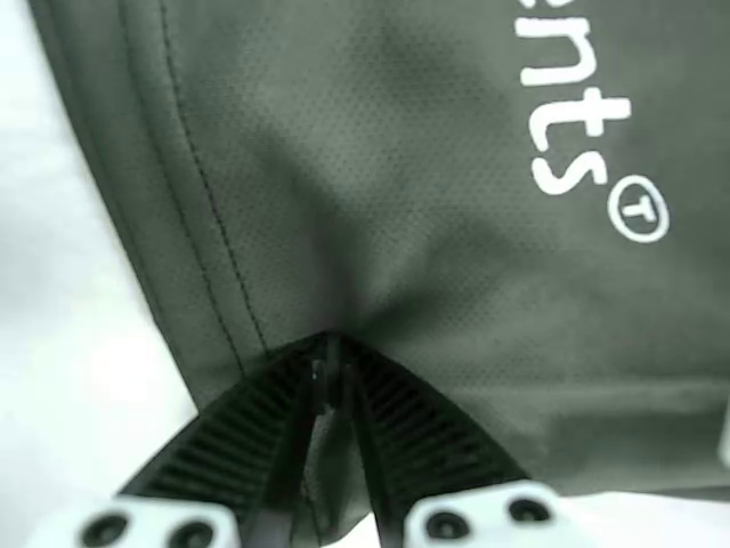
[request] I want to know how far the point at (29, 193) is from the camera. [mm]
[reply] 103
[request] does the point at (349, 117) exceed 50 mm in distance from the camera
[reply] Yep.
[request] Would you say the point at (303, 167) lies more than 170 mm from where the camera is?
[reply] Nope.
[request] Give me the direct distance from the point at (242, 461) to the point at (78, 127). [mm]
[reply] 69
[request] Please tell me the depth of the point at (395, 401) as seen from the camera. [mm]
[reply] 100
